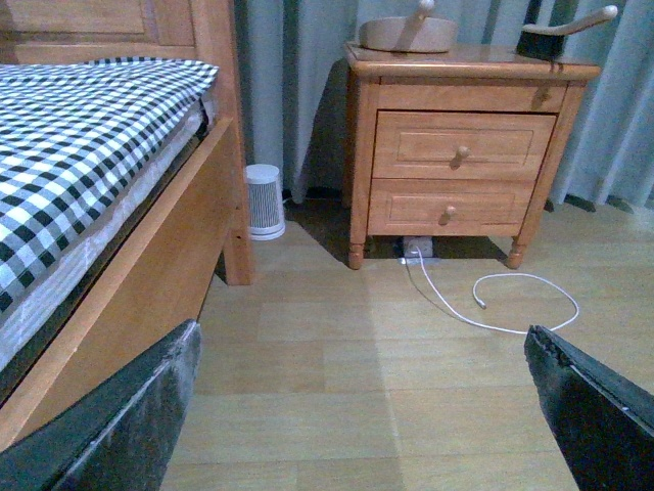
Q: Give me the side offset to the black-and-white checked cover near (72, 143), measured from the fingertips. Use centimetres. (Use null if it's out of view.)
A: 23.2 cm to the left
